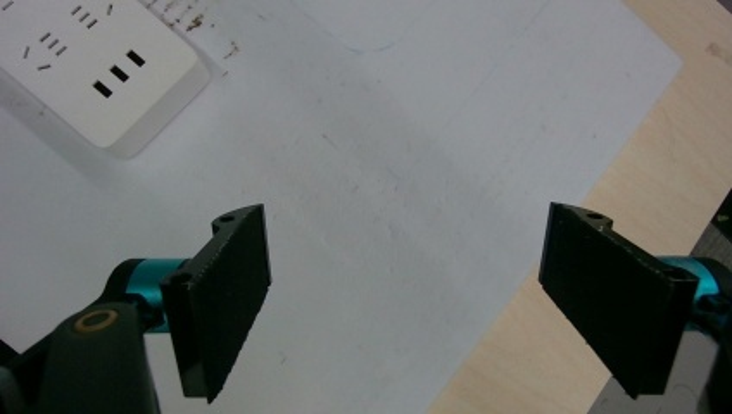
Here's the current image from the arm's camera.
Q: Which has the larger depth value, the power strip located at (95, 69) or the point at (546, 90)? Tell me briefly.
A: The point at (546, 90) is further.
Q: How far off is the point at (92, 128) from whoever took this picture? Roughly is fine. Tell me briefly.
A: It's roughly 230 millimetres from the lens.
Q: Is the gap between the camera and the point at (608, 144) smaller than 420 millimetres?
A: Yes
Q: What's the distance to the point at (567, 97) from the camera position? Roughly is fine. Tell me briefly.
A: About 308 millimetres.
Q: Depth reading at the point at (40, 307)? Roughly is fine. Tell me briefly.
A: It's about 242 millimetres away.
